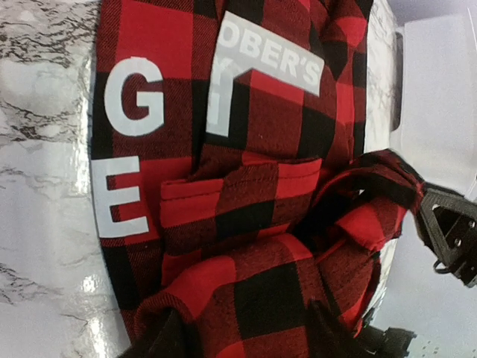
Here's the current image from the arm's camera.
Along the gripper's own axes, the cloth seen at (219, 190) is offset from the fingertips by one centimetre to the left, four centimetres up and four centimetres forward.
